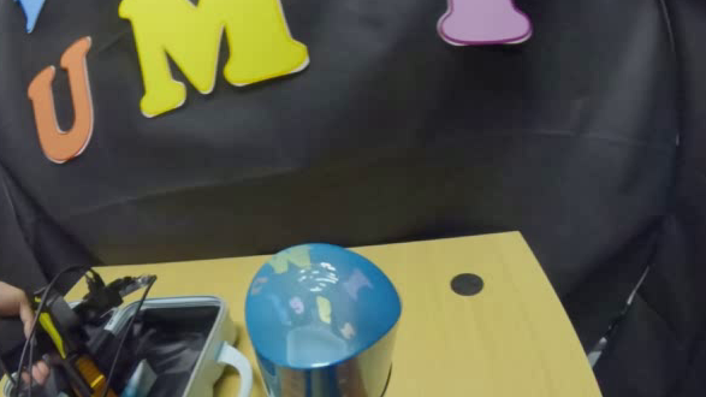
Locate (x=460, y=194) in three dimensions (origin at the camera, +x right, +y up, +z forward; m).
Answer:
(0.208, 0.015, 0.753)

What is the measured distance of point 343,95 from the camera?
2.221ft

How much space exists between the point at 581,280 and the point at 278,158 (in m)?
0.77

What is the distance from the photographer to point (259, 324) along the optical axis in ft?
0.25

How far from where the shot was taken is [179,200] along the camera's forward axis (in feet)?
2.63

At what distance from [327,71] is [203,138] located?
282mm

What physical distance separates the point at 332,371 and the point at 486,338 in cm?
51.3

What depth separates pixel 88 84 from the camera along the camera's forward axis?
714 mm

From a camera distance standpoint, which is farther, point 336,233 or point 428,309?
point 336,233

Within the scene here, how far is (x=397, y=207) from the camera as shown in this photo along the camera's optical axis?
77.2 centimetres

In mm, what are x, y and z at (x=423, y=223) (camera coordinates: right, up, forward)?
(143, -52, 785)

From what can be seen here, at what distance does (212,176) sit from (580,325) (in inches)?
40.03

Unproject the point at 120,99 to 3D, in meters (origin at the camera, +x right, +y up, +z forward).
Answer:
(-0.481, 0.267, 0.722)

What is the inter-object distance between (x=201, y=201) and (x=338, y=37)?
0.47 m

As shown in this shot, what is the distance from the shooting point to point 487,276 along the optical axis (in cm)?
64.8

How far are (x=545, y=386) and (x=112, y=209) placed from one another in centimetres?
96.6

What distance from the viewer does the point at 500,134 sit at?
697 mm

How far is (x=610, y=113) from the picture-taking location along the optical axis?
0.67 metres

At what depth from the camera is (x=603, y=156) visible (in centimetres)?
70.2
